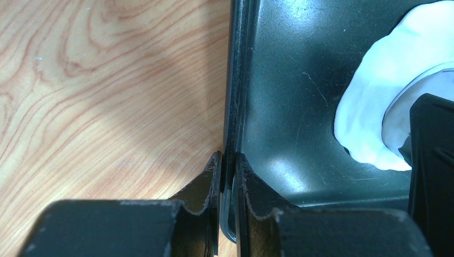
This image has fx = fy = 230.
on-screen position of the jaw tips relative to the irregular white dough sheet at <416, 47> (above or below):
below
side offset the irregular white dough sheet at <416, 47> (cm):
10.9 to the right
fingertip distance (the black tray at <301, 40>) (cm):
8.1
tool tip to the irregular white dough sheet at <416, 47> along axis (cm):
4.1
